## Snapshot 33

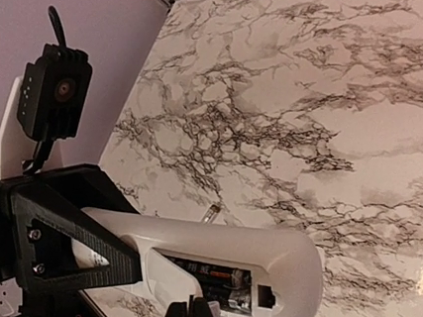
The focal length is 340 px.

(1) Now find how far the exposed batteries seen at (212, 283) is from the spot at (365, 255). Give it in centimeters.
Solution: 29.3 centimetres.
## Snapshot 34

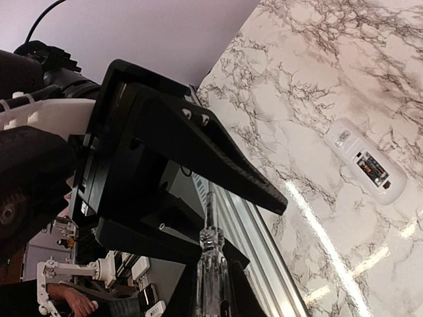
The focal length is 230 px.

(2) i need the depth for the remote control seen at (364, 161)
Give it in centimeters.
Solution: 24.3 centimetres.
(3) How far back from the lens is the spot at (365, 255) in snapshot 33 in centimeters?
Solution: 35.7 centimetres.
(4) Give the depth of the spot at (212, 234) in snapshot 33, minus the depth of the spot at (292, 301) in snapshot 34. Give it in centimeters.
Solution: -14.3 centimetres.
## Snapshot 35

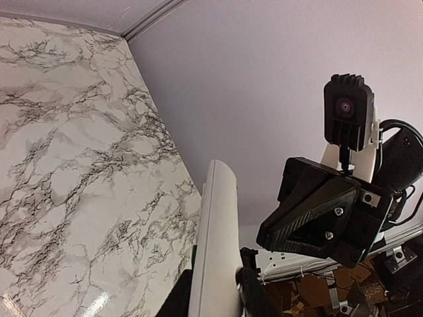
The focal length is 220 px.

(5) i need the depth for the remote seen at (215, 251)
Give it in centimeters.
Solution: 8.2 centimetres.
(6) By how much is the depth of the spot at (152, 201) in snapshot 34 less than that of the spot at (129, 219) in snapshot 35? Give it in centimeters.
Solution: 26.8 centimetres.
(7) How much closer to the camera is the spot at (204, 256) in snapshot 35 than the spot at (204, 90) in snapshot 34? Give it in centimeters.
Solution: 58.7 centimetres.
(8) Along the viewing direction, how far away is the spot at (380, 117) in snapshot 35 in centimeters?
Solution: 51.8 centimetres.
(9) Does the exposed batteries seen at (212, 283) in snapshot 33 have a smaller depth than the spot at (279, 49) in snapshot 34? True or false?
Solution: True.
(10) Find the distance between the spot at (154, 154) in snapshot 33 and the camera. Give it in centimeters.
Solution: 64.2 centimetres.
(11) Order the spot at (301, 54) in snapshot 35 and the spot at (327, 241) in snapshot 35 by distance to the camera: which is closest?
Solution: The spot at (327, 241) in snapshot 35.
